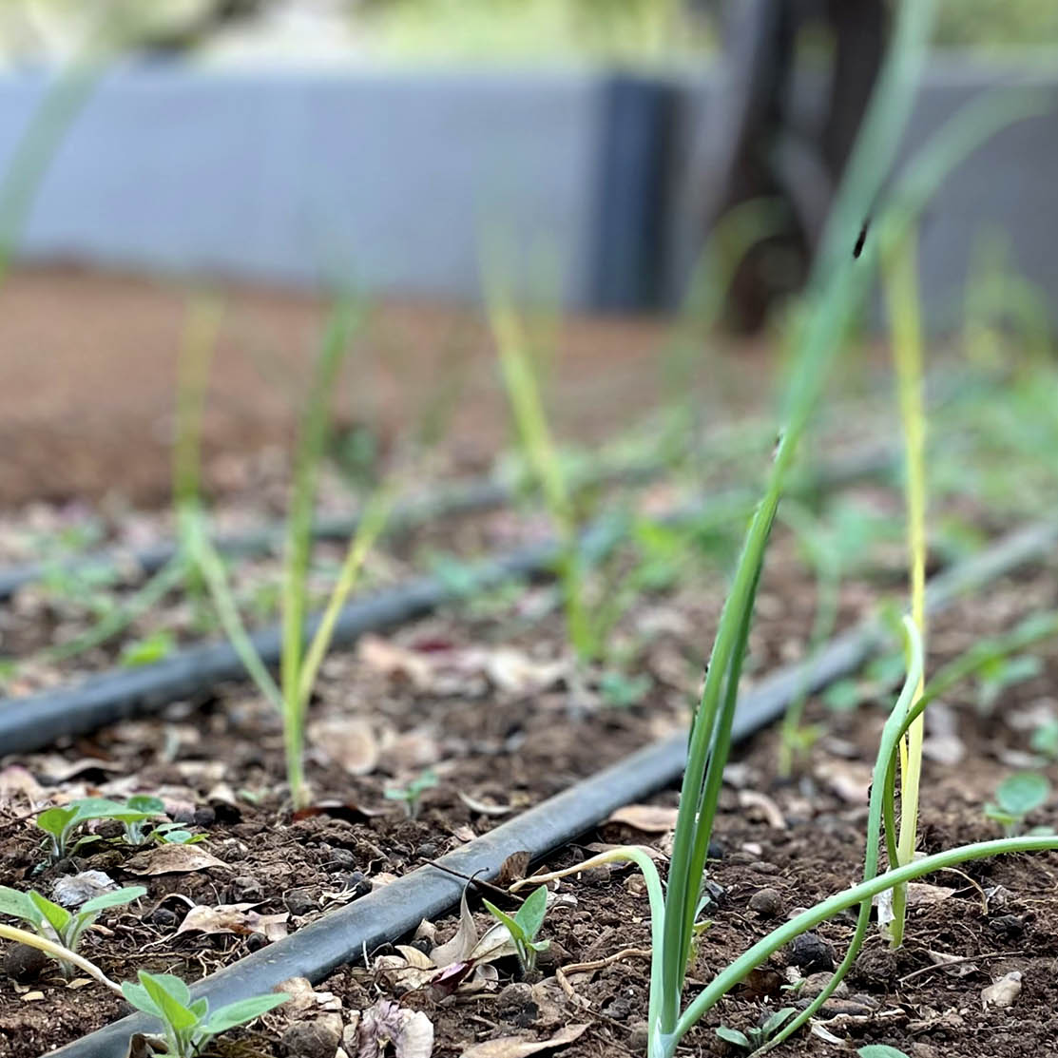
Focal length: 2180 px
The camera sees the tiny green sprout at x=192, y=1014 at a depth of 51 cm.
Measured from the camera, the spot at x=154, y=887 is 60 cm away.
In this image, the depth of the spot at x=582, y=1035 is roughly 54 cm.
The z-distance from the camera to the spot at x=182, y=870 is 60 cm.
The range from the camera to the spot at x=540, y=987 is 56 cm.
